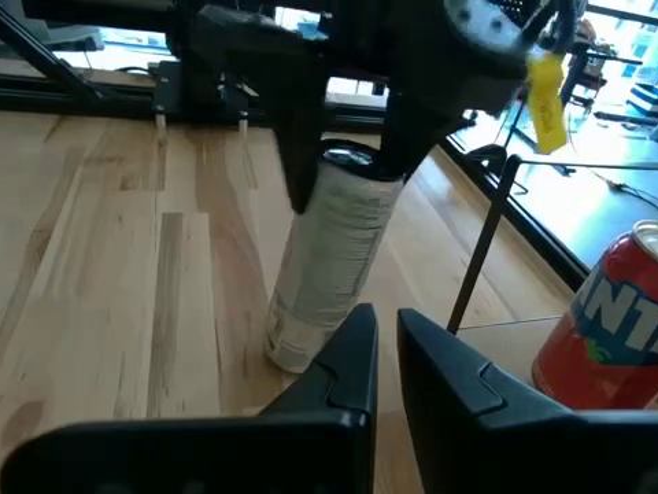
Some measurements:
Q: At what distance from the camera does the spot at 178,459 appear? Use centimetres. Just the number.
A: 3.5
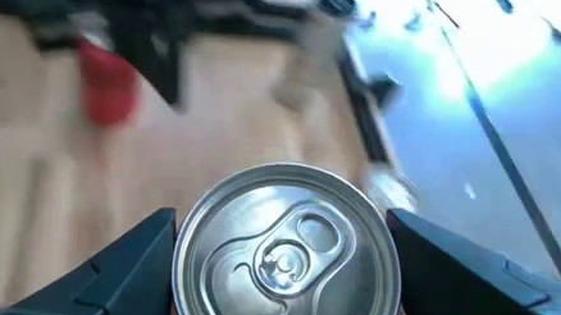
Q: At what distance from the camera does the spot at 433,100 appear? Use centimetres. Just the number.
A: 214.5
